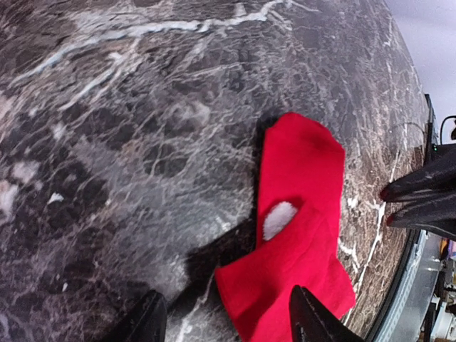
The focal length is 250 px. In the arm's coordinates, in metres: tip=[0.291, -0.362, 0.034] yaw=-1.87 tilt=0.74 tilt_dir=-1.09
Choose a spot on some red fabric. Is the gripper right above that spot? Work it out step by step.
Red fabric: at (301, 172)
Where the gripper would land: (224, 297)
Error right in the image ≈ 0.062 m
Error up in the image ≈ 0.054 m
Image right, in the arm's axes = (cos(yaw), sin(yaw)) = (cos(-1.87), sin(-1.87)) = (-0.295, -0.956)
Image up, in the arm's axes = (-sin(yaw), cos(yaw)) = (0.956, -0.295)
Move = error right · image right + error up · image up = 0.062 · (-0.295, -0.956) + 0.054 · (0.956, -0.295) = (0.033, -0.075) m
New position = tip + move = (0.291, -0.362) + (0.033, -0.075) = (0.324, -0.437) m
Distance to move = √(0.033² + (-0.075)²) = 0.082 m
Lined up (within 0.02 m)? 0.082 ≥ 0.02, so no
